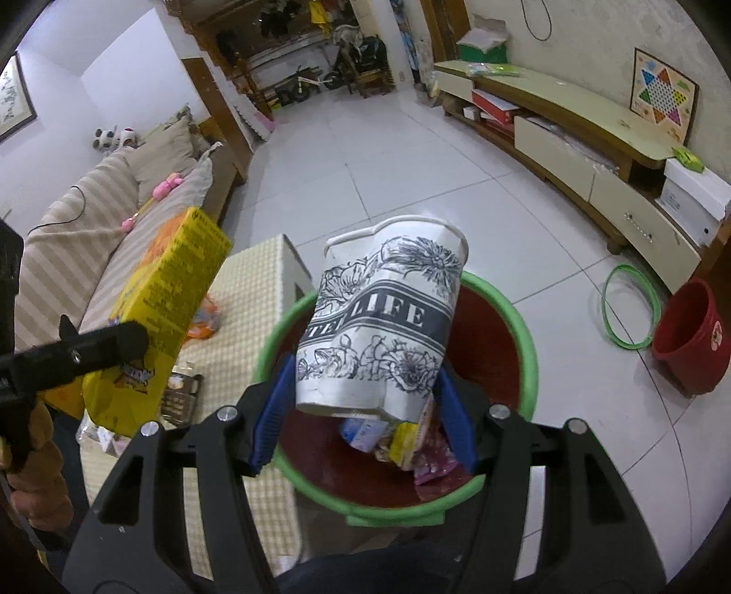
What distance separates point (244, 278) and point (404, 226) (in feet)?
1.118

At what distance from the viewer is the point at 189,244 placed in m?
0.130

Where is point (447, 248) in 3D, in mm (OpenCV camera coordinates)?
(35, -16, 112)

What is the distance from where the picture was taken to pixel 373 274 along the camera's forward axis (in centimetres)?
10.8

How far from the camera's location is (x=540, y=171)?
946 mm

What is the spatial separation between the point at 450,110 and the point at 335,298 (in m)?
1.884

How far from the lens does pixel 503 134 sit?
1129mm

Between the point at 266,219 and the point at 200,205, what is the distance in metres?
0.376

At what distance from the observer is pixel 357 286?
0.371ft

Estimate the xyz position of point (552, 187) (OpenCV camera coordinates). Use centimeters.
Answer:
(80.0, -42.4, 94.5)

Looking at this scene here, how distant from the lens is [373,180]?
51.66 inches

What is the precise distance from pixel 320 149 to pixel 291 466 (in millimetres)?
1986

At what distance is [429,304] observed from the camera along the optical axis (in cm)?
10.2

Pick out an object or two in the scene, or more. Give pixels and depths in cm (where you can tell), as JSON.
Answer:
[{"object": "green hoop", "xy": [631, 311]}, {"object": "green-rimmed bin", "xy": [526, 338], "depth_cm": 18.8}, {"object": "crumpled paper cup", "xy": [384, 320], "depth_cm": 9.7}, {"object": "red bucket", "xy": [690, 338]}, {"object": "tiled floor", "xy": [389, 174], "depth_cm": 130.9}]

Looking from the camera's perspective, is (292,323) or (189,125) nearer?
(292,323)

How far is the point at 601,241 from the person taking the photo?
2.362 ft

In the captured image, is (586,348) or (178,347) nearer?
(178,347)

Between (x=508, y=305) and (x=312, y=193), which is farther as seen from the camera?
(x=312, y=193)
